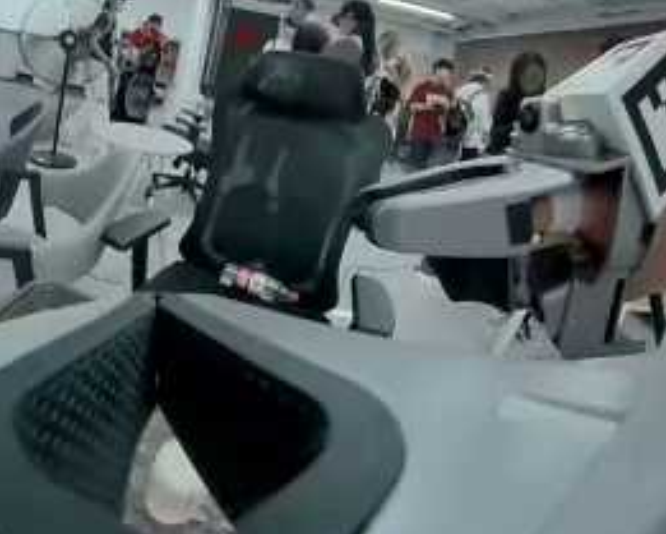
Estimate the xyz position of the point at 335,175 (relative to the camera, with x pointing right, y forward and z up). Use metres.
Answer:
(0.015, 1.106, 0.249)

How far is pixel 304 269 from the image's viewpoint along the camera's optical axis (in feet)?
3.87

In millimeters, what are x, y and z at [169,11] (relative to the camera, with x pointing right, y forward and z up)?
(-1751, 3589, 2974)

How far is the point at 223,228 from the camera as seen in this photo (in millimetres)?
1147

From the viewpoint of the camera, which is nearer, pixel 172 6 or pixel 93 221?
pixel 93 221

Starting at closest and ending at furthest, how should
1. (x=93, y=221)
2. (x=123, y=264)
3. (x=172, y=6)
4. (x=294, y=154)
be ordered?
(x=93, y=221), (x=294, y=154), (x=123, y=264), (x=172, y=6)

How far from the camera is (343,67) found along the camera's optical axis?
3.341 ft

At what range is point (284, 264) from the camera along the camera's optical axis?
1178 mm

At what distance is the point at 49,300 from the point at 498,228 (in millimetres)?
617

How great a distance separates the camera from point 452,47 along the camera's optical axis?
5.14m

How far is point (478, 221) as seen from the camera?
19.7cm

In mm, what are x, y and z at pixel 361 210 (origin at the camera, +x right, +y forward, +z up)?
(17, 237, 31)

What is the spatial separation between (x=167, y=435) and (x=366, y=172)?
848mm

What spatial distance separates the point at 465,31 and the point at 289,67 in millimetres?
5224

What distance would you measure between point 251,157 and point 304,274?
0.37 meters

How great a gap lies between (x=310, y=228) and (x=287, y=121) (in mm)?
313

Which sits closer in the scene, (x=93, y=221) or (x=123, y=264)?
(x=93, y=221)

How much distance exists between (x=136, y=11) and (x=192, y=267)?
4.22 meters

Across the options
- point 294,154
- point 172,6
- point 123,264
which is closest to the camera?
point 294,154

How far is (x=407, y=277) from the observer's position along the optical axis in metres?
2.83

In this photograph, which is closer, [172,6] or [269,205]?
[269,205]

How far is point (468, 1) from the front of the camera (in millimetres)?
4718

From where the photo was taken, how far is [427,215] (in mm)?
204
